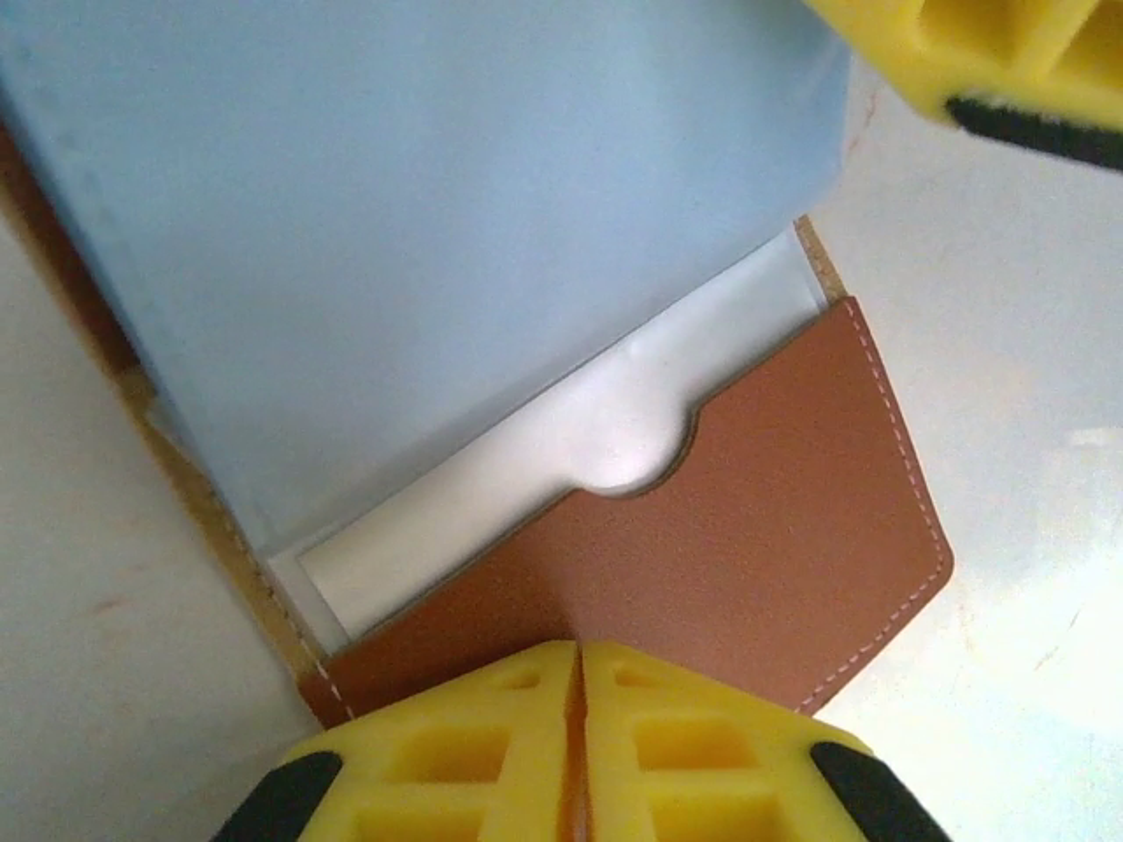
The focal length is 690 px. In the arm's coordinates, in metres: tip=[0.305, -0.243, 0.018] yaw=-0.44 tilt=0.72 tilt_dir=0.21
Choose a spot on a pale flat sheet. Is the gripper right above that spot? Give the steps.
Pale flat sheet: at (511, 509)
Going straight down, the gripper lands at: (557, 667)
Error right in the image ≈ -0.006 m
Error up in the image ≈ 0.023 m
Image right, in the arm's axes = (cos(yaw), sin(yaw)) = (cos(-0.44), sin(-0.44)) = (0.905, -0.426)
Image up, in the arm's axes = (-sin(yaw), cos(yaw)) = (0.426, 0.905)
Move = error right * image right + error up * image up = -0.006 * (0.905, -0.426) + 0.023 * (0.426, 0.905) = (0.004, 0.023) m
Goal = tip + move = (0.305, -0.243) + (0.004, 0.023) = (0.309, -0.220) m
Distance to move = sqrt(0.004^2 + 0.023^2) = 0.023 m
Lined up (within 0.02 m)? 0.023 >= 0.02, so no
